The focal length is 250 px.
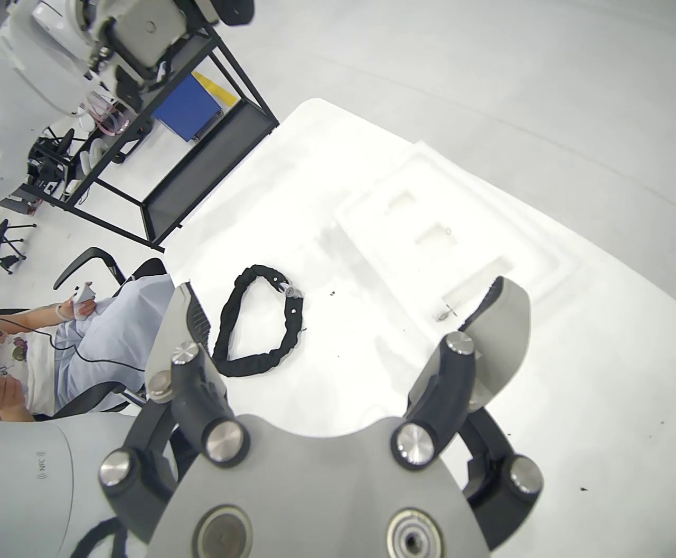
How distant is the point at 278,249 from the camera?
530mm

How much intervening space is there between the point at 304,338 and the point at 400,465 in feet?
1.301

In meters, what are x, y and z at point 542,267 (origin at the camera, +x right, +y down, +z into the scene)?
(0.271, 0.000, 0.305)

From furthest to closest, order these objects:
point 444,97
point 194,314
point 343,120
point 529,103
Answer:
point 444,97 > point 529,103 > point 343,120 > point 194,314

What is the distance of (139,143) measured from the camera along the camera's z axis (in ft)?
8.344

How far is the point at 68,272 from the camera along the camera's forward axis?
852 mm

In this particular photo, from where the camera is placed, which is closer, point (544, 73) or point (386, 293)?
point (386, 293)

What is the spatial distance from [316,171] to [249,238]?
0.703 ft

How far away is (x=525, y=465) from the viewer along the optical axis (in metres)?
0.066

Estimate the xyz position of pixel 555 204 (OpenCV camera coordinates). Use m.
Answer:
(0.862, -0.241, 0.904)

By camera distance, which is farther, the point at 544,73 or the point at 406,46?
the point at 406,46

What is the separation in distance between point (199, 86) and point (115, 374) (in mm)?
2017

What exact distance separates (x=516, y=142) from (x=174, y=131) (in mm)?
2249

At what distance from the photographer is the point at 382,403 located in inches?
14.00

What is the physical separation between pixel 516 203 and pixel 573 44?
161.0 centimetres

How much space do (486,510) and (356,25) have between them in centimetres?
270.5

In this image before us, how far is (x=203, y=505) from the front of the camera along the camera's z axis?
0.047m

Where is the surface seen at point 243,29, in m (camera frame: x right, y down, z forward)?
(-1.001, -2.759, 2.749)

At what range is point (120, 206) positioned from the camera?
7.407 ft

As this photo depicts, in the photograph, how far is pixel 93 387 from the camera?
610mm

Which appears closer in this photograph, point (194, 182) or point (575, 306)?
point (575, 306)

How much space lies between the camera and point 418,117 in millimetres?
1322

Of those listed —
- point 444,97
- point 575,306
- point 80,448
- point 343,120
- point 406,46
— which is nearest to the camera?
point 575,306
